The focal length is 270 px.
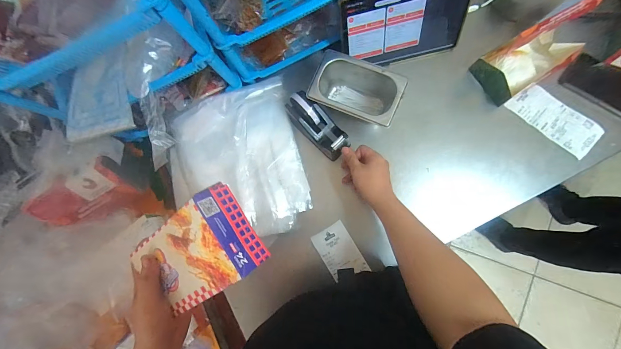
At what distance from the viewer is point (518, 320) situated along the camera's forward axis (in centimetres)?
131.9

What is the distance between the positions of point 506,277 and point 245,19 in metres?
1.53

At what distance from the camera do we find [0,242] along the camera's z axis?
585 millimetres

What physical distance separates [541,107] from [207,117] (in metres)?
0.72

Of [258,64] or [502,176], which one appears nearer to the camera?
[502,176]

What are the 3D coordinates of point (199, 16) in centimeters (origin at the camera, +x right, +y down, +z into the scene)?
(-16.6, -23.7, 41.2)

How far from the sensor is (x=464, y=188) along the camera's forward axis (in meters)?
0.61

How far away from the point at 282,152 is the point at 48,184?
46.6 centimetres

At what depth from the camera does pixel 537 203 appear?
1.38 metres

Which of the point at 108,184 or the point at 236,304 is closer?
the point at 108,184

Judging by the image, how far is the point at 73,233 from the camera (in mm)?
535

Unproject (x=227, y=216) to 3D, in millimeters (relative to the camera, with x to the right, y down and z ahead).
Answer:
(-101, 52, 333)

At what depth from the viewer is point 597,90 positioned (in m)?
0.59

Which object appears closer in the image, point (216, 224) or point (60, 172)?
point (216, 224)

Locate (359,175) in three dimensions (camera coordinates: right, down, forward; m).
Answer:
(0.092, 0.002, 0.520)

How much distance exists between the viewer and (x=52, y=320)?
513 millimetres

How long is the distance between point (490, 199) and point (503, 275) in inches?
39.13

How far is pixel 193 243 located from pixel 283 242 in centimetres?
30.1

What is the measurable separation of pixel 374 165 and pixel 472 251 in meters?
1.14

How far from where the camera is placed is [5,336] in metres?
0.59

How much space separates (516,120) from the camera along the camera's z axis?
58.6 centimetres
